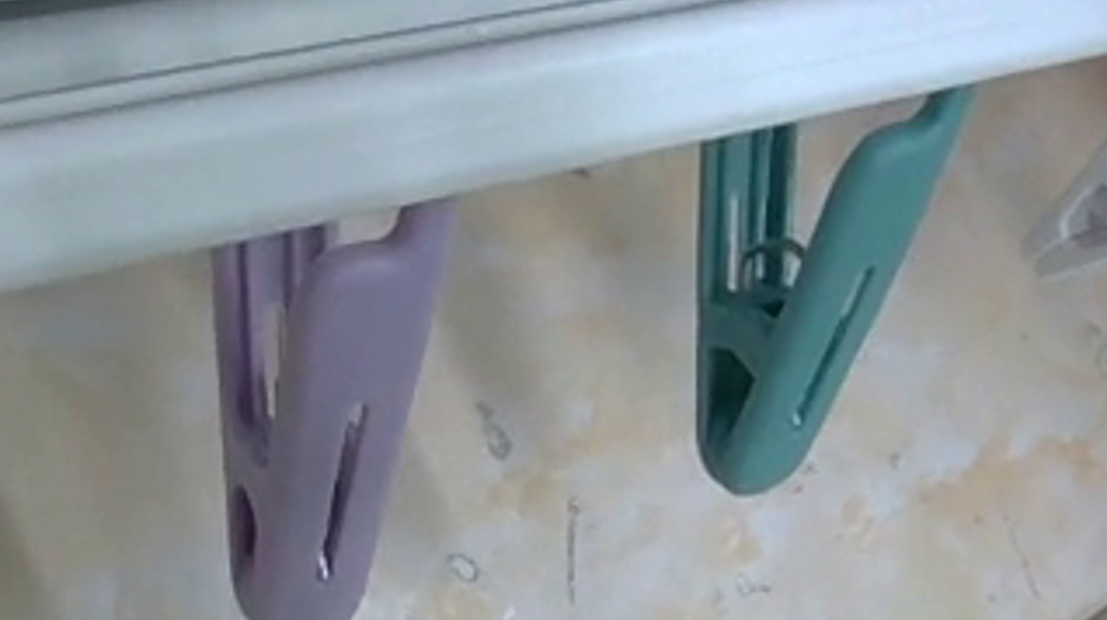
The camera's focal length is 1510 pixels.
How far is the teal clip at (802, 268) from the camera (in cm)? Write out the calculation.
Real size ≈ 2.6 cm
Opposite edges: (701, 223), (882, 305)
Apparent size = √((882 - 701)² + (305 - 223)²) = 199 px
Distance from the camera = focal length · real size / apparent size = 1510 · 2.6 / 199 = 19.7 cm
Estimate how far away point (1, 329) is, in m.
0.24
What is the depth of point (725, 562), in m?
0.28
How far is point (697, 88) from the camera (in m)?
0.14
